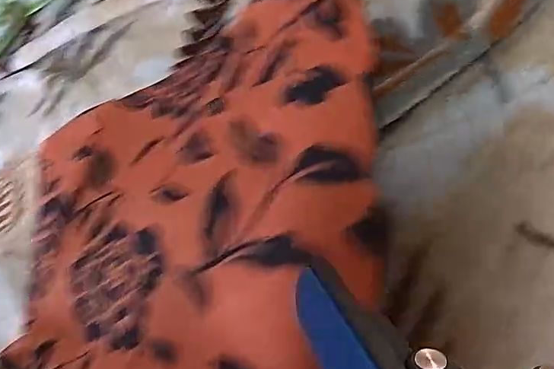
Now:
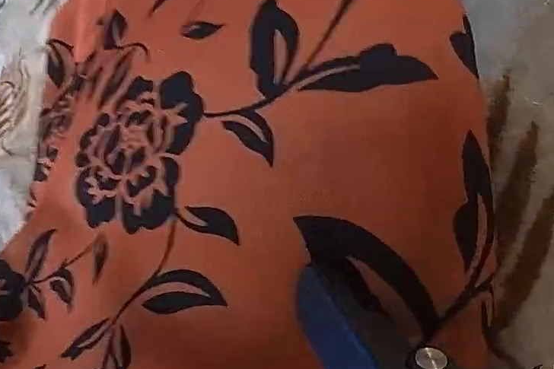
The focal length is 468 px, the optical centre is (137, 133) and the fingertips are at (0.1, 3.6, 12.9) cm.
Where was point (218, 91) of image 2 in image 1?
[180, 249]
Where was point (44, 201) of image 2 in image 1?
[44, 316]
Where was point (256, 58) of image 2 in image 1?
[209, 228]
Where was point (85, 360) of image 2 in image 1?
out of view
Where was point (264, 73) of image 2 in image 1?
[212, 241]
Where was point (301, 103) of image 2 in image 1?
[231, 271]
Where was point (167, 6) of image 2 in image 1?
[148, 160]
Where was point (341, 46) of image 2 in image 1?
[265, 228]
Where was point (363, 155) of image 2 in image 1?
[267, 319]
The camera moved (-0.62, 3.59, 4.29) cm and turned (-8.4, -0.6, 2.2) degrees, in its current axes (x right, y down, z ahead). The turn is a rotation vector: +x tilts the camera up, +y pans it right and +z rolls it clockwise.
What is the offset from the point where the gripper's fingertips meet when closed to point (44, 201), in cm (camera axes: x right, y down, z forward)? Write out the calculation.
Match in image 1: (44, 316)
Lens distortion: too large to triangulate
Estimated depth ≈ 23.0 cm
Right of the camera = (x - centre x) * depth / focal length = (44 - 137) * 23.0 / 468 = -4.6 cm
Down from the camera = (y - centre y) * depth / focal length = (201 - 133) * 23.0 / 468 = 3.3 cm
From the fingertips = (right, down, depth) - fingertips = (-4.6, 3.3, 23.0) - (0.1, 3.6, 12.9) = (-4.7, -0.3, 10.1) cm
Between the fingers? no
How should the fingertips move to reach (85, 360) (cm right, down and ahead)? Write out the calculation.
Match in image 1: out of view, so can't triangulate
Estimated depth ≈ 16.4 cm
Right of the camera ≈ -2.0 cm
Down from the camera ≈ 8.7 cm
From the fingertips = (right, down, depth) - fingertips = (-2.0, 8.7, 16.4) - (0.1, 3.6, 12.9) = (-2.1, 5.1, 3.5) cm
Between the fingers? no
